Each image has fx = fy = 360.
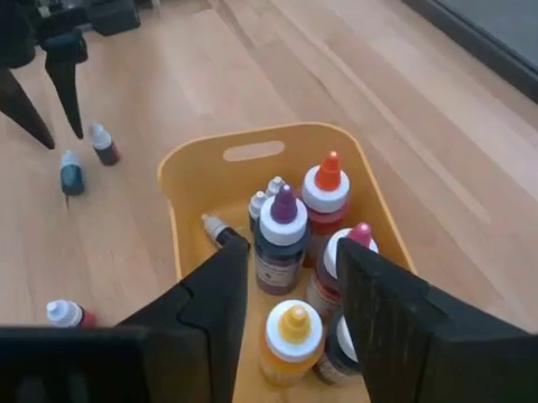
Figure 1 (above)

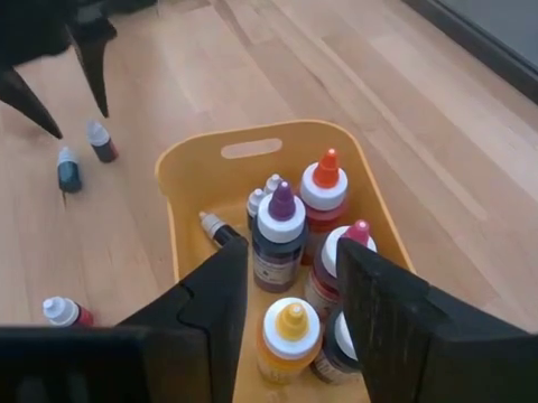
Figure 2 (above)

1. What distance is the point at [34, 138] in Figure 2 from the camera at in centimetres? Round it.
36
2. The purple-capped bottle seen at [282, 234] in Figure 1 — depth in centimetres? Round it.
20
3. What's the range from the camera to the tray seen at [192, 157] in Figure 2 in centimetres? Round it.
26
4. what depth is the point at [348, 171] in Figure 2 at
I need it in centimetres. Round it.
27
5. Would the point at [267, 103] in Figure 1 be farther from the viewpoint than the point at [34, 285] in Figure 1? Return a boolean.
True
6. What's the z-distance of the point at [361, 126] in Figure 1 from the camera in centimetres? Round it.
38
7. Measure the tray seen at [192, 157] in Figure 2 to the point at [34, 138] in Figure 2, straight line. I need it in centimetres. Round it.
21
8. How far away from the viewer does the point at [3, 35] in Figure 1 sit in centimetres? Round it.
21
